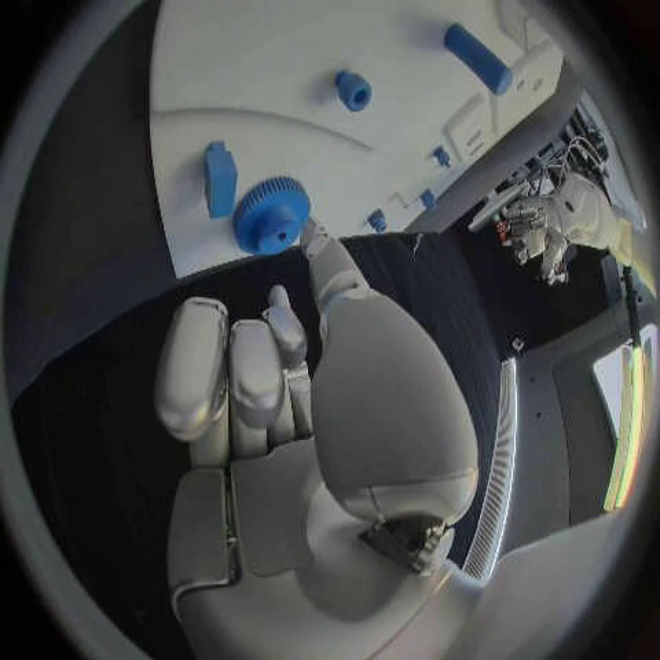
How far is the spot at (396, 245) from where the picture was taken? Use meters. Digits only. 0.995
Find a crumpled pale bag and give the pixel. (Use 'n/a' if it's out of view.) n/a
Can you see the small blue block? yes
Find the distance between the spot at (231, 257) and the camera. Use meters. Digits only. 0.153
